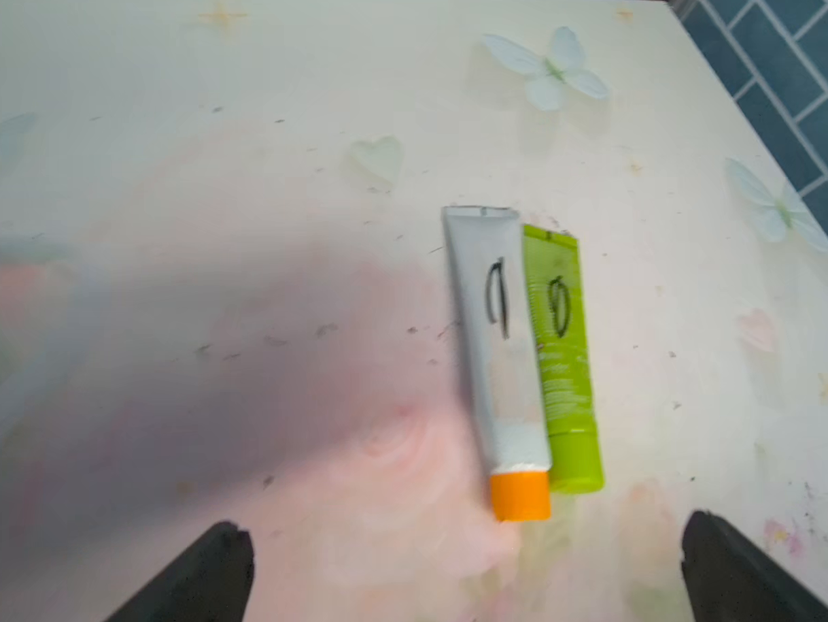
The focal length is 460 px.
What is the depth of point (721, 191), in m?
0.396
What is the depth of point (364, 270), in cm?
25.4
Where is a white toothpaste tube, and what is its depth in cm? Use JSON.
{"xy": [483, 232], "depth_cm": 27.4}
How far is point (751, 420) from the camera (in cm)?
30.1
